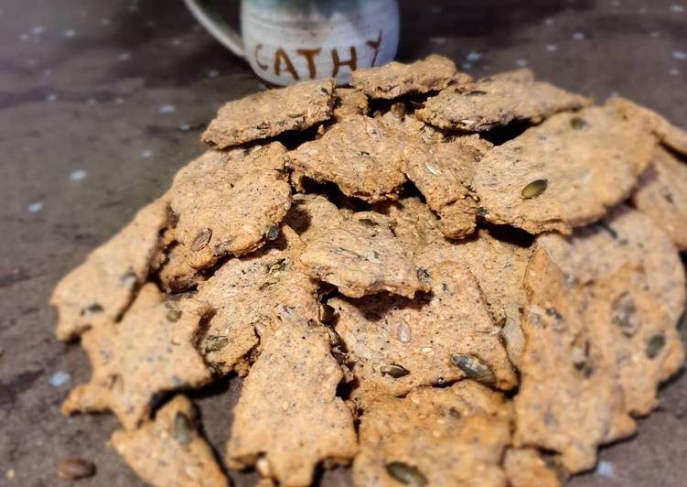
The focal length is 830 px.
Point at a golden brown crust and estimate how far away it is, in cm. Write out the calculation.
Position in the image: (563, 171)
Opposite edges: (480, 202), (652, 136)
Size in the image = √((652 − 480)² + (202 − 136)²) = 184 px
Real size ≈ 6.6 cm
Distance = focal length × real size / size in the image = 830 × 6.6 / 184 = 29.8 cm
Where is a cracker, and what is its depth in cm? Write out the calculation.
Position in the image: (563, 377)
Opposite edges: (538, 251), (582, 470)
Size in the image = √((582 − 538)² + (470 − 251)²) = 223 px
Real size ≈ 7.3 cm
Distance = focal length × real size / size in the image = 830 × 7.3 / 223 = 27.2 cm
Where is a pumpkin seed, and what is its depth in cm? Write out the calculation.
Position in the image: (626, 314)
Opposite edges: (621, 294), (630, 336)
Size in the image = √((630 − 621)² + (336 − 294)²) = 43 px
Real size ≈ 1.5 cm
Distance = focal length × real size / size in the image = 830 × 1.5 / 43 = 29.0 cm
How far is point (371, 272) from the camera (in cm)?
28.9
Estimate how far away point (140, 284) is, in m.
0.29
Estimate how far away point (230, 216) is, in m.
0.31
